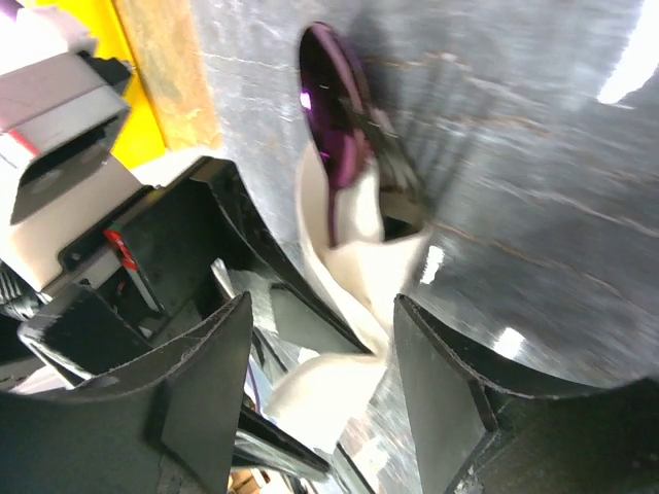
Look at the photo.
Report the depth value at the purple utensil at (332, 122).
The depth is 13.2 centimeters.

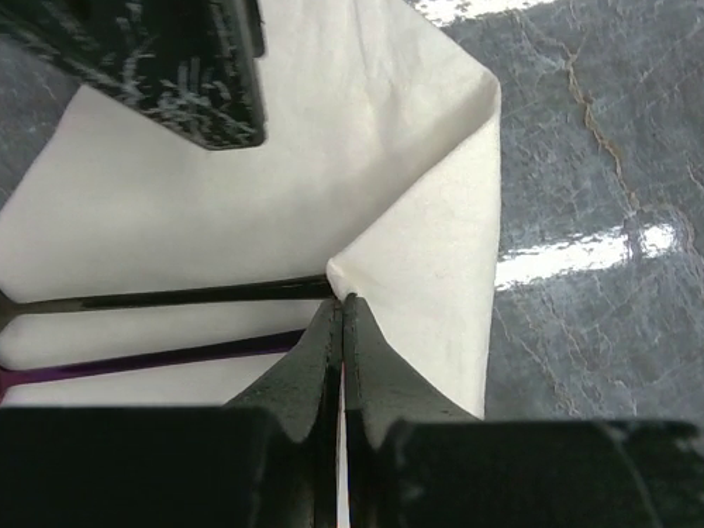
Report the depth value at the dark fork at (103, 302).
The depth is 18.5 centimeters.

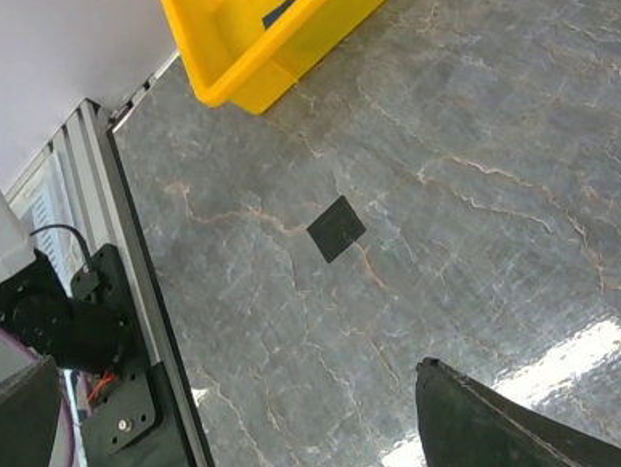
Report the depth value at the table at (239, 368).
The depth is 47.1 centimeters.

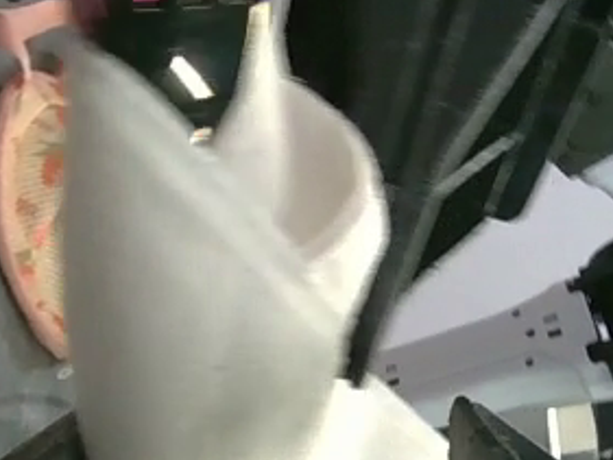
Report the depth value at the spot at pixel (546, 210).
The depth is 84.8 centimeters.

